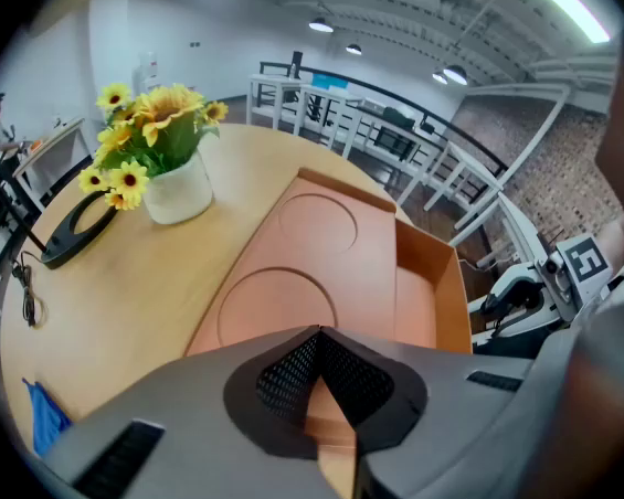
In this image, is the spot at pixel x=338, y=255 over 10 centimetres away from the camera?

yep

